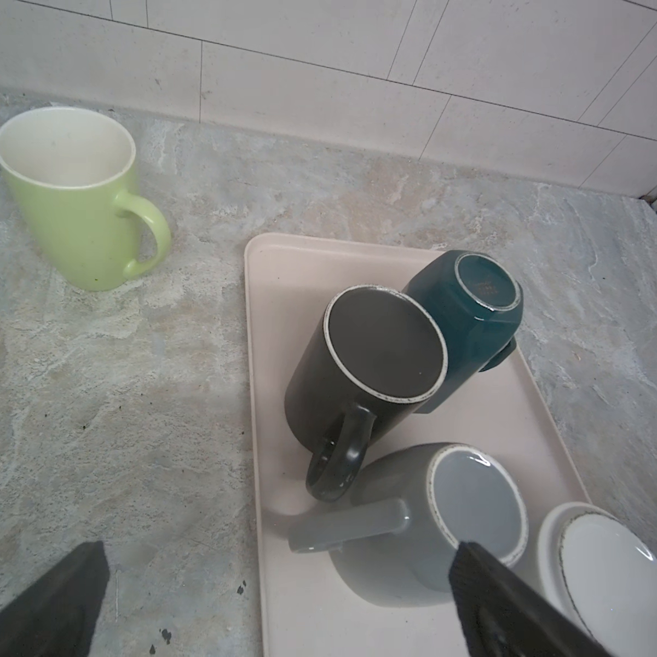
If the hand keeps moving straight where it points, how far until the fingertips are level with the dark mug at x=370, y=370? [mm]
around 112 millimeters
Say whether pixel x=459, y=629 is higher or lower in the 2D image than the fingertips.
lower
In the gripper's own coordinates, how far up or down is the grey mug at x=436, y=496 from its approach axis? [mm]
down: 46 millimeters
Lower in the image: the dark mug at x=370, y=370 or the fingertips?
the fingertips
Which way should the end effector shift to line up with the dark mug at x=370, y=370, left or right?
right
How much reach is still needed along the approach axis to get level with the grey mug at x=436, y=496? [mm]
around 58 millimeters
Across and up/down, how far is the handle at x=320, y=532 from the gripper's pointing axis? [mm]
right: 20 millimeters; down: 83 millimeters
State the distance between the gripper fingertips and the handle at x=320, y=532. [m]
around 0.110 meters
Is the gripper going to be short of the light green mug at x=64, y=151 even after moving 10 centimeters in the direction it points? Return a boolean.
true
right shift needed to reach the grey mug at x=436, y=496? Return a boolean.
true
